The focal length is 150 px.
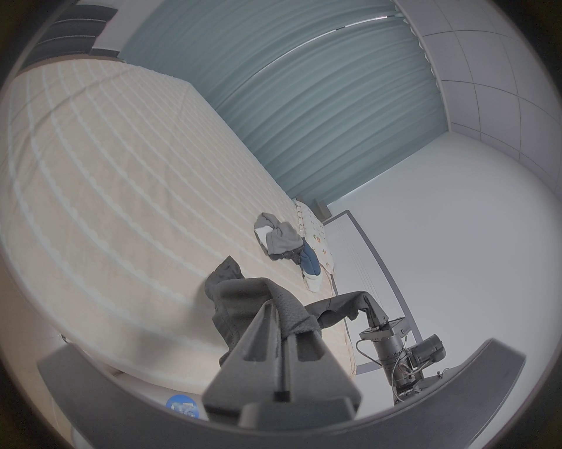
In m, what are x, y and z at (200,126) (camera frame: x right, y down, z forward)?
(-0.429, -0.529, 0.674)

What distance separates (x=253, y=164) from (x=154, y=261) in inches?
40.78

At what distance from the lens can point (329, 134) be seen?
1.417 metres

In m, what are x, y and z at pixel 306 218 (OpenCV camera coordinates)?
(0.230, -0.053, 1.333)

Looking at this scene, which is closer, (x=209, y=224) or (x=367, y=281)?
(x=209, y=224)

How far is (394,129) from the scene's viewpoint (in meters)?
1.332

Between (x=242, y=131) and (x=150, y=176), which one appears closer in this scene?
(x=150, y=176)

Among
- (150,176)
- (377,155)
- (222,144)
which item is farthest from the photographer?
(377,155)

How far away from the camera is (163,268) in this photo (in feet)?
0.821

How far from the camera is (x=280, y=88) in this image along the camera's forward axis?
1132 mm

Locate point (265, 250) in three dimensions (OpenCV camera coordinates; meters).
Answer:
(-0.058, 0.110, 0.622)

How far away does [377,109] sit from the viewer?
3.985ft

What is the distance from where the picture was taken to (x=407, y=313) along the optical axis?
0.673 metres

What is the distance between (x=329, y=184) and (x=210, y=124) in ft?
4.760

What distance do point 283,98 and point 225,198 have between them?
1.285 metres

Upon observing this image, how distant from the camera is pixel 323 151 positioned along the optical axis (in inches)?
60.55

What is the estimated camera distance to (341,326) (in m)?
0.858

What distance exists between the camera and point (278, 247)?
1.941ft

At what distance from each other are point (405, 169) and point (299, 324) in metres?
2.165

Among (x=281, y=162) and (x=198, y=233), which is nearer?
(x=198, y=233)

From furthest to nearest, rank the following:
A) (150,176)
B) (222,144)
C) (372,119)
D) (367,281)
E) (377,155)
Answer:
(377,155) > (372,119) > (367,281) > (222,144) > (150,176)

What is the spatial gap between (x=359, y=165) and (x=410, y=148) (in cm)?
79.7

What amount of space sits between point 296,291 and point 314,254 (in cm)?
24.5
